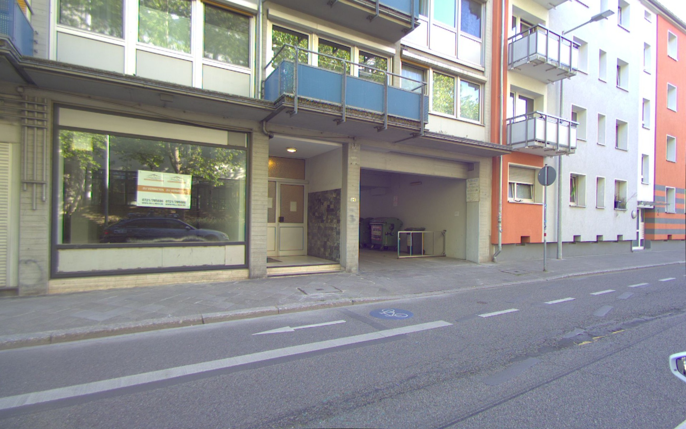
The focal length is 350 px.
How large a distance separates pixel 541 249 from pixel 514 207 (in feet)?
8.60

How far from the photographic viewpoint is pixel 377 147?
10.4 metres

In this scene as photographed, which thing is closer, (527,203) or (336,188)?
(336,188)

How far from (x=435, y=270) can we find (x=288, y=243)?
15.2ft

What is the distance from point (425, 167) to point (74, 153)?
35.8 ft

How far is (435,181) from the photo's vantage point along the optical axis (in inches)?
554

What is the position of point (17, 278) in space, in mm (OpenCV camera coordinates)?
(-5724, 1029, 6140)

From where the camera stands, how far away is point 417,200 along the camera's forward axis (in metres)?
14.9

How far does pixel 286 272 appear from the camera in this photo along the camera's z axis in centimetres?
869

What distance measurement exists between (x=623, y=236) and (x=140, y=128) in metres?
20.5

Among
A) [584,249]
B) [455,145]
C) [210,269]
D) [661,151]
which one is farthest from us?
[661,151]

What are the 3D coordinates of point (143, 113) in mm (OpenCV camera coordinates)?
(-4120, -2036, 7185)

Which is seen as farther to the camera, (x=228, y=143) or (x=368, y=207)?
(x=368, y=207)

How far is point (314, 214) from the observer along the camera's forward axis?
35.4 ft

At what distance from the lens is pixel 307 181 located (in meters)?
11.5

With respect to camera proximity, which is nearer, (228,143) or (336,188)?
(228,143)

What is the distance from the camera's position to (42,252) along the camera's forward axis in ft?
20.7

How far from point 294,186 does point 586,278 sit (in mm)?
8804

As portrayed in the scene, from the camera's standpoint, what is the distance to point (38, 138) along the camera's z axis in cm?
623

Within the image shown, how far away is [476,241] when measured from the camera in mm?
12105

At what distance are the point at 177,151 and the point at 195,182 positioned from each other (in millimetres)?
8118

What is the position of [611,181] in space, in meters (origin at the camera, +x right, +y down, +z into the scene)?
(13.02, -1.66, 17.20)

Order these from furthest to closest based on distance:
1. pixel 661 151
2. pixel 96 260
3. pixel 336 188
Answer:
pixel 661 151
pixel 336 188
pixel 96 260
